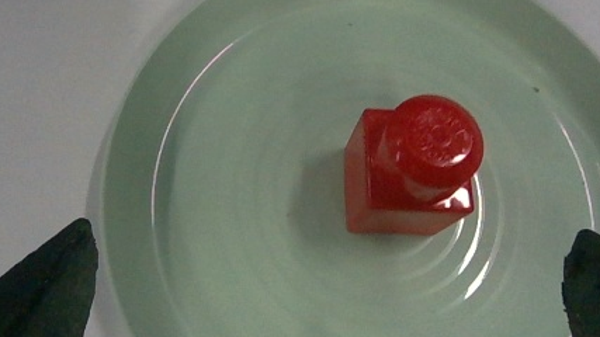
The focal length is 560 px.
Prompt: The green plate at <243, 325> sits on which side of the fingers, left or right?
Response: left

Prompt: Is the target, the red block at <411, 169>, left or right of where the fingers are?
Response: right

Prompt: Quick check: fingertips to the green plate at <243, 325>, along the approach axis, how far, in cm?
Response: about 4.2 cm

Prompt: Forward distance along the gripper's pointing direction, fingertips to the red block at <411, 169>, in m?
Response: about 0.043 m

